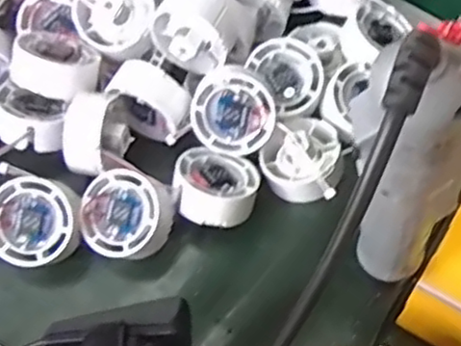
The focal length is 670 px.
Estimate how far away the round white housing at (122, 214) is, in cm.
43.0
